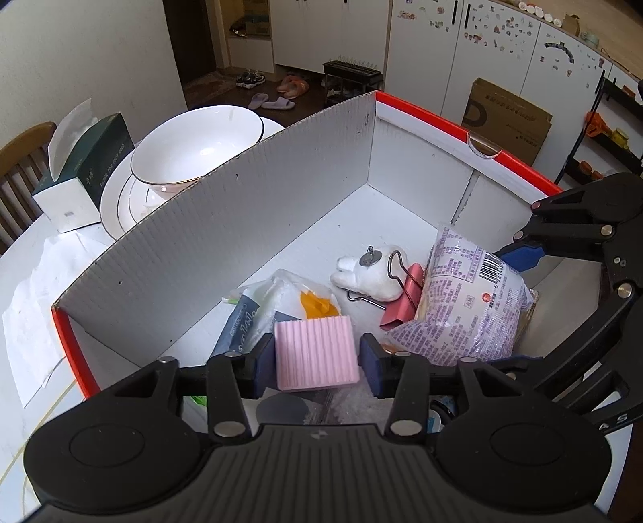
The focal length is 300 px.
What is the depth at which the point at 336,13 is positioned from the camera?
1.38m

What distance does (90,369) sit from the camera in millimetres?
103

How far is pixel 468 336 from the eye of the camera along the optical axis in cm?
13.0

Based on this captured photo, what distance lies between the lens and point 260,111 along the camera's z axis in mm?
1840

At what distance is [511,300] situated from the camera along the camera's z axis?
13.6 centimetres

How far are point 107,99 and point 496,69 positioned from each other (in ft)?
5.66

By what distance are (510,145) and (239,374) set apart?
1629 mm

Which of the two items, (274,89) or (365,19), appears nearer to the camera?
(365,19)

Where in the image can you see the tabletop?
[15, 269]

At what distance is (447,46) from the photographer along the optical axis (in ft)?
3.83

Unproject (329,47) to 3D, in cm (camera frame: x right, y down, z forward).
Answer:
(7.3, -147.3, 162.1)

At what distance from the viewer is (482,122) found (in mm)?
1231

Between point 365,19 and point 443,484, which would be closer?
point 443,484

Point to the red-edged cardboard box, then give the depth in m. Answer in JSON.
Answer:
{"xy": [249, 193], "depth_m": 0.188}

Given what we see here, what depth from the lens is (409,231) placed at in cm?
27.0

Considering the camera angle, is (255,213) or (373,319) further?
(373,319)

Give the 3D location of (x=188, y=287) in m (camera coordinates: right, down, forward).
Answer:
(-0.088, 0.013, 0.190)

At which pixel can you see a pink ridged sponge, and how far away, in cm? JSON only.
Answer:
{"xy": [315, 353], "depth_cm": 15.0}

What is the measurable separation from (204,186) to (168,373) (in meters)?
0.11

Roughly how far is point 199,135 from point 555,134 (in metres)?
1.67
